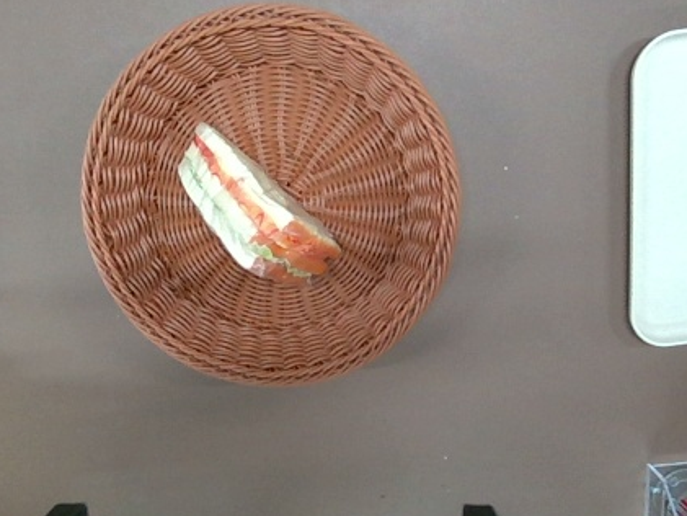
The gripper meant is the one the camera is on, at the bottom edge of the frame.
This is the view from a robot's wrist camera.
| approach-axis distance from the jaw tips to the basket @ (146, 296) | 36.8 centimetres. |
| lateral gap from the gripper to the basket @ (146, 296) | Left 13.6 centimetres. |
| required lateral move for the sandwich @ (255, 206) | Left. |
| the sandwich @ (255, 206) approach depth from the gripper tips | 28.6 centimetres. |
